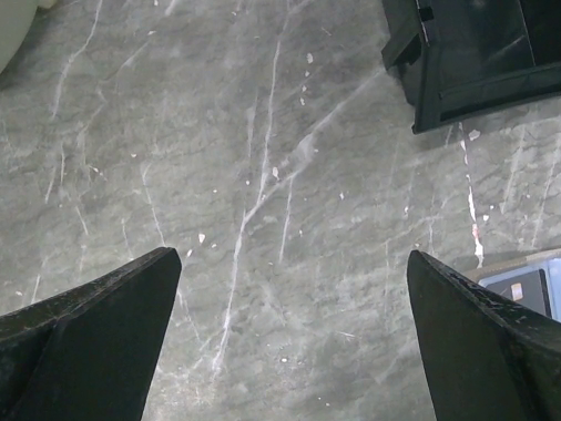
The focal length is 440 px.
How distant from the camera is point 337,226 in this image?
0.302m

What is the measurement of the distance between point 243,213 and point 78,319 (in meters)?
0.211

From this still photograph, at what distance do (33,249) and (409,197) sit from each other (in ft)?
0.849

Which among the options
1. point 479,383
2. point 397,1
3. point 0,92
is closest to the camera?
point 479,383

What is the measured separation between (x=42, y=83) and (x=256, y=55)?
14.4 centimetres

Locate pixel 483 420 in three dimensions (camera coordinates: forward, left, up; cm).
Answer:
(9.1, -4.4, -4.5)

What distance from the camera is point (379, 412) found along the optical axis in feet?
0.999

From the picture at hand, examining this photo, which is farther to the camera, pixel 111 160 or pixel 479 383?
pixel 111 160

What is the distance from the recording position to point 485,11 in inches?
11.82

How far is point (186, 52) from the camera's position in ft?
0.982

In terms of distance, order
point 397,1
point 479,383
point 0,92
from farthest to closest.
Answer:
point 0,92 → point 397,1 → point 479,383

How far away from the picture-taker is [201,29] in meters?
0.299

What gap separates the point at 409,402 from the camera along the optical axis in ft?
0.999

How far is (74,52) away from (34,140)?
6.5 centimetres

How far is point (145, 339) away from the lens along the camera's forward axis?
126 millimetres

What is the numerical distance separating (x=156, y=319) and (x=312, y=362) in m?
0.195

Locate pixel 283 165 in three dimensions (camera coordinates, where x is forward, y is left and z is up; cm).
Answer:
(30.1, -0.2, 3.1)

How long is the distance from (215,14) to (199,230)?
149 mm

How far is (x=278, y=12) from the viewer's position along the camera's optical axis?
300mm

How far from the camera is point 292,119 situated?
30.1 cm

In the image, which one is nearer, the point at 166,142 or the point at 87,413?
the point at 87,413

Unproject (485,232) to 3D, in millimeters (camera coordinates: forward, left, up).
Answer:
(303, -147, -16)
